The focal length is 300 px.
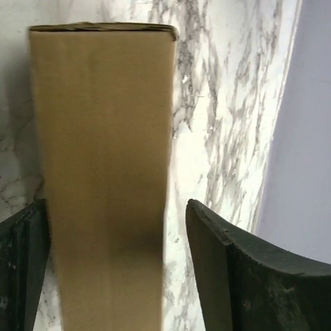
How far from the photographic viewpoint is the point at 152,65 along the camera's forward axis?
4.34 inches

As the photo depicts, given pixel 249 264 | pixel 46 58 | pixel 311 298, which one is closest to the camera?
pixel 311 298

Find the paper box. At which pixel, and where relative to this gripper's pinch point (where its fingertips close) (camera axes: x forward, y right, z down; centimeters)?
[101,172], offset (-2.6, -0.3, -1.7)

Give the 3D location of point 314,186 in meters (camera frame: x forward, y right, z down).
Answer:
(0.572, 0.265, 0.038)

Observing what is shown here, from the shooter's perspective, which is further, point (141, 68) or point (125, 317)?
point (125, 317)

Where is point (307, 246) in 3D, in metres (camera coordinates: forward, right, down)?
(0.600, 0.266, 0.155)

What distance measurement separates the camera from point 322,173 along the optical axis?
560 millimetres

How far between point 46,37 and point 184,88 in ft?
0.677

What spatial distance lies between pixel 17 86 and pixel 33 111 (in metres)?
0.018

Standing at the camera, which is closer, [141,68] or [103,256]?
[141,68]

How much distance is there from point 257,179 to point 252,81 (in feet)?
0.647

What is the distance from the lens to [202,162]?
14.27 inches

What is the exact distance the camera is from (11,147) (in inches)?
6.37

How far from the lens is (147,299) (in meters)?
0.145

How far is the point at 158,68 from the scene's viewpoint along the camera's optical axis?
0.112 m

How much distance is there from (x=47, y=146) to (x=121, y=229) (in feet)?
0.160

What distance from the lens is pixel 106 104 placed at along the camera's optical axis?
0.111 m

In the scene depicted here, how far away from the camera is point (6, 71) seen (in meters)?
0.150
